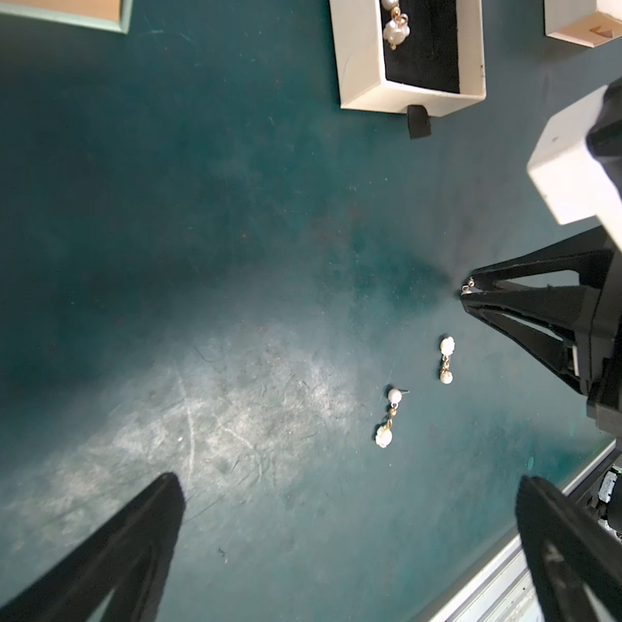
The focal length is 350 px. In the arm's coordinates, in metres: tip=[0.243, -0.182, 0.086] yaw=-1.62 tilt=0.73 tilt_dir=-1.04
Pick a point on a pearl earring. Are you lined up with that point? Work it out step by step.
Pearl earring: at (395, 26)
Going straight down, the gripper lands at: (251, 409)
Error right in the picture ≈ 0.059 m
Error up in the picture ≈ 0.159 m
Picture right, in the arm's axes = (cos(yaw), sin(yaw)) = (cos(-1.62), sin(-1.62)) = (-0.049, -0.999)
Picture up, in the arm's axes = (-sin(yaw), cos(yaw)) = (0.999, -0.049)
Move = error right × picture right + error up × picture up = 0.059 × (-0.049, -0.999) + 0.159 × (0.999, -0.049) = (0.156, -0.067) m
Target = tip + move = (0.243, -0.182) + (0.156, -0.067) = (0.399, -0.249) m
Length of the move = √(0.156² + (-0.067)²) = 0.170 m
Lined up (within 0.02 m)? 0.170 ≥ 0.02, so no
